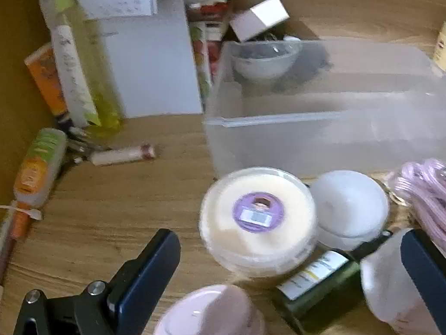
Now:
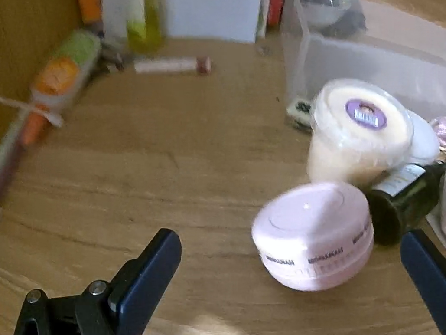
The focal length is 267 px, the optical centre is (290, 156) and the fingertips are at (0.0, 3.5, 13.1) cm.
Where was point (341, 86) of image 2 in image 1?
[236, 180]
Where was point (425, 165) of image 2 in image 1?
[357, 248]
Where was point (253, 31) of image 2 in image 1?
[198, 101]
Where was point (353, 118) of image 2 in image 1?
[239, 222]
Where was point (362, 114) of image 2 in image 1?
[252, 214]
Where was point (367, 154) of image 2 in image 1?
[244, 266]
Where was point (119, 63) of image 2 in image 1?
[83, 154]
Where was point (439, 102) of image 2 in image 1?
[404, 140]
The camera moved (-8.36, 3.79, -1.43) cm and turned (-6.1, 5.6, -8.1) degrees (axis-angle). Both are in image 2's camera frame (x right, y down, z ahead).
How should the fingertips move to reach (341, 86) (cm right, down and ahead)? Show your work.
Match in image 1: (236, 180)
Lens distortion: small
Corrected for the turn = (236, 180) rotated by (6.1, -5.6, 8.1) degrees = (208, 142)
Shift in x = 208 − 341 = -133 px
Pixels from centre = 208 − 290 = -82 px
Depth = (focal length × move right − pixels from centre × move ahead) ÷ shift = (267 × (-8.36) − (-82) × (-1.43)) ÷ (-133) = (-2232.12 − 117.26) ÷ (-133) = -2349.38 ÷ (-133) = 17.7 cm
Right of the camera ≈ 3.5 cm
Down from the camera ≈ -4.8 cm
From the fingertips = (right, down, depth) − fingertips = (3.5, -4.8, 17.7) − (0.0, 3.5, 13.1) = (3.5, -8.3, 4.6) cm
Between the fingers? no
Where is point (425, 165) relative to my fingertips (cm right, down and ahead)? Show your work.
Match in image 1: (357, 248)
Lens distortion: too large to triangulate
Depth ≈ 18.4 cm
Right of the camera ≈ 10.2 cm
Down from the camera ≈ 0.7 cm
From the fingertips = (right, down, depth) − fingertips = (10.2, 0.7, 18.4) − (0.0, 3.5, 13.1) = (10.2, -2.8, 5.3) cm
Between the fingers? no
